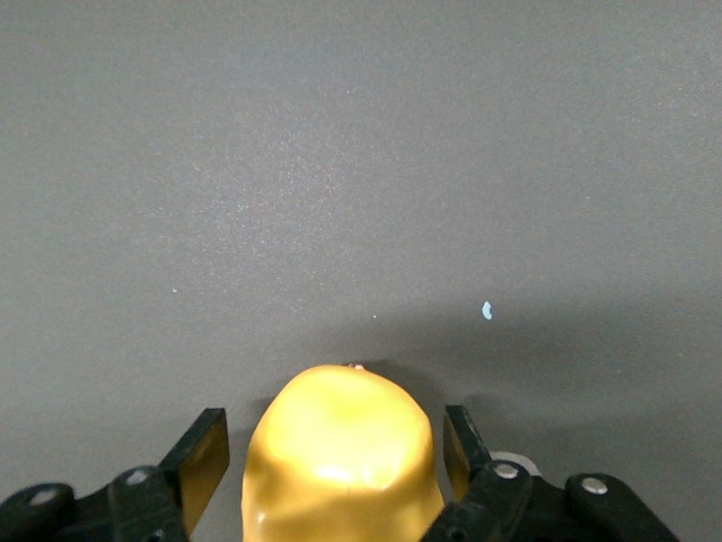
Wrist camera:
From the camera's point of view, which is nearer: the spot at pixel (185, 352) or the potato at (339, 459)?
Answer: potato at (339, 459)
how far away is the spot at pixel (517, 267) from the camera in this shot
Measure in cm.
Answer: 17
how about the spot at pixel (584, 270), is it farther than 8 cm from the camera
True or false?
Answer: true
How far from the potato at (339, 459) is the spot at pixel (517, 267) in cm?
Answer: 10
